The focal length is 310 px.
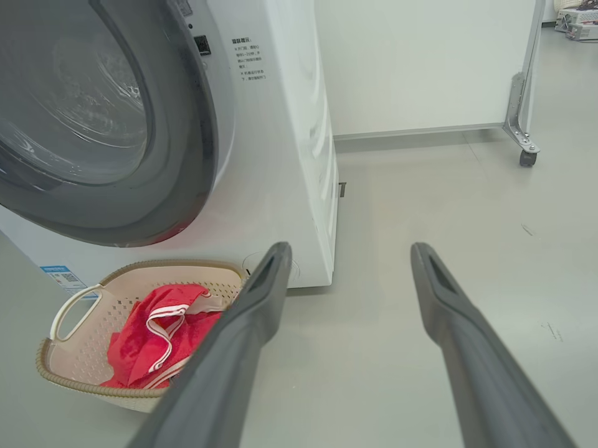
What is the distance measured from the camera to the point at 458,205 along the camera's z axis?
71.6 centimetres

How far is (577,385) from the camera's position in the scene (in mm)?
370

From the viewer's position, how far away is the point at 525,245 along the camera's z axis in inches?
22.76

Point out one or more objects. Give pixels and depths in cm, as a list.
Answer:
- machine (289, 125): 37.0 cm
- caster (526, 158): 77.3 cm
- white partition (438, 62): 78.6 cm

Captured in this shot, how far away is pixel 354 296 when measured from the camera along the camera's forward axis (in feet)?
1.868

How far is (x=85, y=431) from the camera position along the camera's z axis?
483 mm

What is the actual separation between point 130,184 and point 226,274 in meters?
0.191

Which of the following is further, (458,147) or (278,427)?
(458,147)

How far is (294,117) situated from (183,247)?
0.298 m

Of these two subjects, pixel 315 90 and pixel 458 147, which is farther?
pixel 458 147

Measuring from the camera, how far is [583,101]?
1.033 m

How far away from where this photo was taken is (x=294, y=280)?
0.566 metres

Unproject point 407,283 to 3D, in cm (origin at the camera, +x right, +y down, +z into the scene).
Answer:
(20.7, 11.5, 56.9)

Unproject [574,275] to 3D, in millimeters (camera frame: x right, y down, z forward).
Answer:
(506, 97, 499)

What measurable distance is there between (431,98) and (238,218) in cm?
70.6

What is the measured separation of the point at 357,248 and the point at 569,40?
7.681 ft

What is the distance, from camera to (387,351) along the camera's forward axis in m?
0.475

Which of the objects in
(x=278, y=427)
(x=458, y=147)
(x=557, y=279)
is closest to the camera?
(x=278, y=427)
